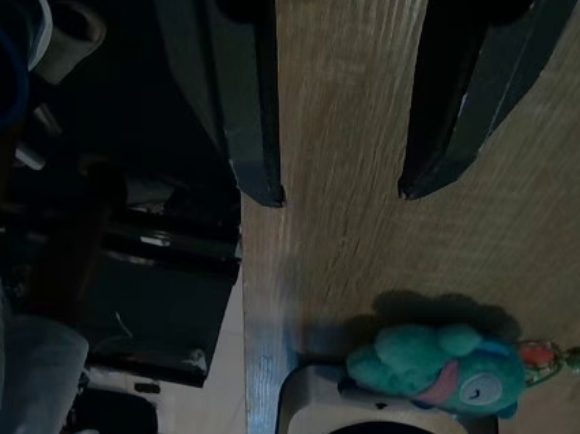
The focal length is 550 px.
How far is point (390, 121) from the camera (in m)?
0.19
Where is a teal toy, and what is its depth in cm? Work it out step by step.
Pixel: (452, 369)
Edges: (359, 349), (525, 381)
Apparent size = sqrt((525 - 359)^2 + (381 - 349)^2) = 169 px
True size ≈ 8.7 cm
Depth = focal length * true size / apparent size = 550 * 8.7 / 169 = 28.3 cm
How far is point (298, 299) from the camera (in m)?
0.29
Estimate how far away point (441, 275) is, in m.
0.26
